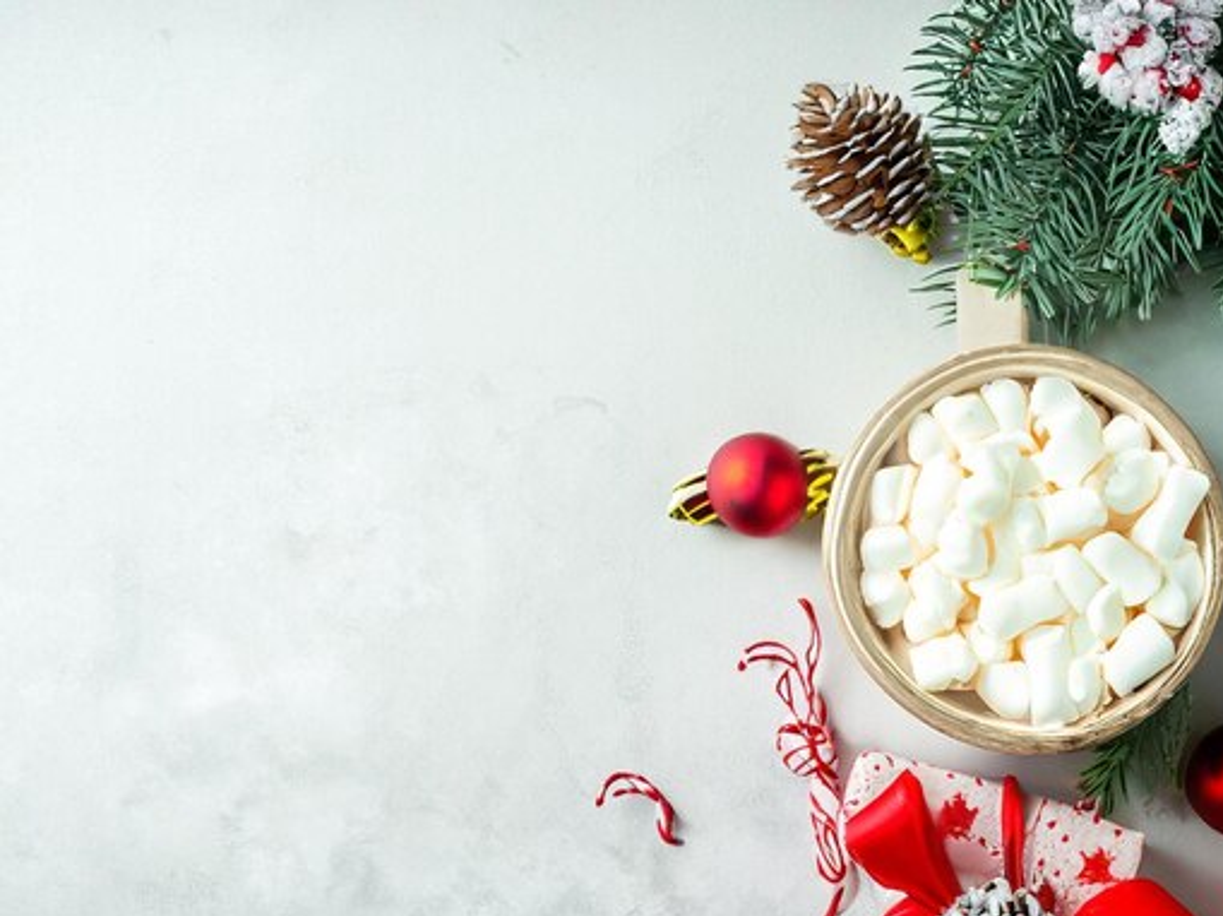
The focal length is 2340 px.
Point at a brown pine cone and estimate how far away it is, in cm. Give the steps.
Pixel: (861, 159)
Endpoints: (808, 85), (904, 224)
Size in pixels = √((904 - 808)² + (224 - 85)²) = 169 px
Physical size ≈ 4.3 cm
Distance from the camera = focal length · physical size / size in pixels = 2340 · 4.3 / 169 = 59.5 cm
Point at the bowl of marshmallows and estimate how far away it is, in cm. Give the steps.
Pixel: (1027, 549)
Endpoints: (935, 371), (1118, 732)
Size in pixels = √((1118 - 935)² + (732 - 371)²) = 405 px
Physical size ≈ 9.9 cm
Distance from the camera = focal length · physical size / size in pixels = 2340 · 9.9 / 405 = 57.2 cm
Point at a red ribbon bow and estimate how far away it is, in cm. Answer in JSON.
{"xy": [938, 888], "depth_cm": 58.8}
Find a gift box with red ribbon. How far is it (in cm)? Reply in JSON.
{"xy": [1000, 912], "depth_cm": 57.7}
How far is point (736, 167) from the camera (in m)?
0.632
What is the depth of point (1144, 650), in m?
0.564
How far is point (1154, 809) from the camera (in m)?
0.619
